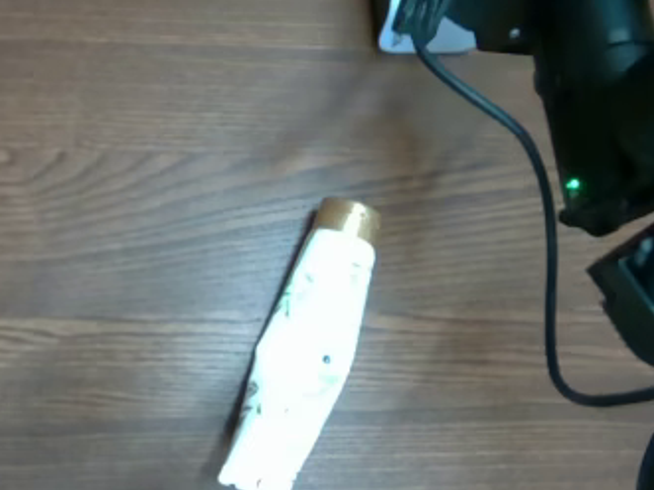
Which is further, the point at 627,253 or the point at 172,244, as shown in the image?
the point at 172,244

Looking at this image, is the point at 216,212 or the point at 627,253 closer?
the point at 627,253

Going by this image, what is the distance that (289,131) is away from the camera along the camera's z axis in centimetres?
50.2

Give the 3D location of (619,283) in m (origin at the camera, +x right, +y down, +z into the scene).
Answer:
(0.133, 0.018, 0.300)

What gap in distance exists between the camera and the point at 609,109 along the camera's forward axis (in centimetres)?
29.2

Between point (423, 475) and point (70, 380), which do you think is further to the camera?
point (423, 475)

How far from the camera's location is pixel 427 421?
1.580 ft

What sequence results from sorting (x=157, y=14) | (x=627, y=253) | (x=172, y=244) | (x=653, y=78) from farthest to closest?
(x=157, y=14) → (x=172, y=244) → (x=627, y=253) → (x=653, y=78)

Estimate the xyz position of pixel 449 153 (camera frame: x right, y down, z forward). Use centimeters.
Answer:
(9.9, -7.5, 52.7)

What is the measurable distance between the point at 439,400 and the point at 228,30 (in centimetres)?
33.1

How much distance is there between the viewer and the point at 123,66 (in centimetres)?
48.5

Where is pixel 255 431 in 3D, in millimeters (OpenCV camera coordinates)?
(-46, 119, 409)

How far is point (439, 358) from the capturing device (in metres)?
0.49

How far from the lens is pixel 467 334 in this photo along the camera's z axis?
501 mm

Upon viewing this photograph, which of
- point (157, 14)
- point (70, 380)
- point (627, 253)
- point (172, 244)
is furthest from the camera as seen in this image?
point (157, 14)

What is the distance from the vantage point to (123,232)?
18.14 inches

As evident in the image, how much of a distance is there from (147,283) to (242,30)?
0.709 feet

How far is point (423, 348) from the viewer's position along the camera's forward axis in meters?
0.49

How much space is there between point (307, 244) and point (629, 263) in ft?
0.72

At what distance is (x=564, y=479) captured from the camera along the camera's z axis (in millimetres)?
495

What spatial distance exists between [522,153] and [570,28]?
0.24 meters

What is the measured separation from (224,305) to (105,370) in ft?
0.31

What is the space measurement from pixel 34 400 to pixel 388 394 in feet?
0.82
